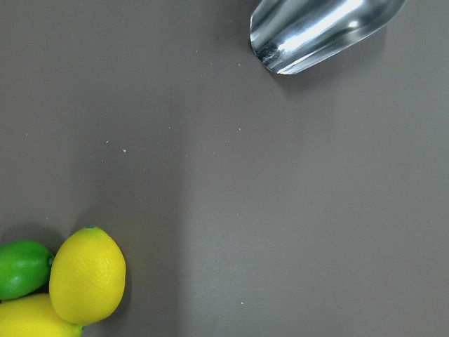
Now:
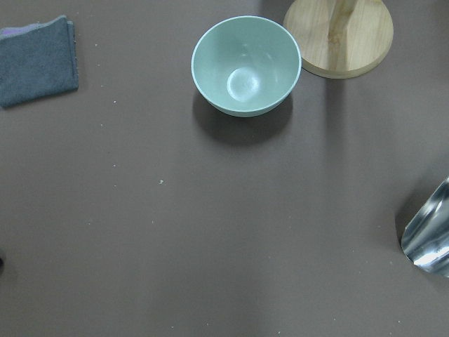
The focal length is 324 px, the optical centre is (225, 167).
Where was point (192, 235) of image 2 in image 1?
[4, 33]
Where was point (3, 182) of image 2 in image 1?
out of view
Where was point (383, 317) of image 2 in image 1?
[223, 124]
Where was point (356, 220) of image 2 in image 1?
[202, 13]
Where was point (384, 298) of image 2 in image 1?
[226, 104]
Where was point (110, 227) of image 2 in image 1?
out of view
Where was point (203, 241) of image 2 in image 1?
[17, 40]
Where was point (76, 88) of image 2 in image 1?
out of view
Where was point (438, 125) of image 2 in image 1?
out of view
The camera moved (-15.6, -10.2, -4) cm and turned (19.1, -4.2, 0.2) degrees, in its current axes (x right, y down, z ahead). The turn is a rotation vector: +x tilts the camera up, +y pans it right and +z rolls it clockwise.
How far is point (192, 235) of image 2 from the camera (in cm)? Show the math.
In image 1: (4, 33)
Lens distortion: small
Corrected for the turn = (4, 33) rotated by (-19.1, 4.2, -0.2) degrees = (51, 152)
Shift in x = 51 − 192 = -141 px
Pixels from centre = 51 − 225 = -174 px
Depth = (focal length × move right − pixels from centre × move ahead) ÷ shift = (324 × (-15.6) − (-174) × (-4)) ÷ (-141) = (-5054.4 − 696) ÷ (-141) = -5750.4 ÷ (-141) = 40.8 cm
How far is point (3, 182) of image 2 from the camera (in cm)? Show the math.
In image 1: out of view, so can't triangulate
Depth ≈ 44.4 cm
